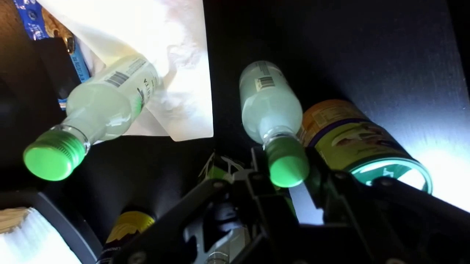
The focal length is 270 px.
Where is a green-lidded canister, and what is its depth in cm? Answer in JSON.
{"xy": [358, 149], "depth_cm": 21.8}
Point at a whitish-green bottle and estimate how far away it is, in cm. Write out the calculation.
Pixel: (107, 102)
Edge pixels: (71, 92), (108, 139)
Apparent size = √((108 - 71)² + (139 - 92)²) = 60 px
True size ≈ 4.2 cm
Distance = focal length × true size / apparent size = 270 × 4.2 / 60 = 18.9 cm
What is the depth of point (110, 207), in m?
0.394
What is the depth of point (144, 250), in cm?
8.2
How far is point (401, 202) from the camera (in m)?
0.107
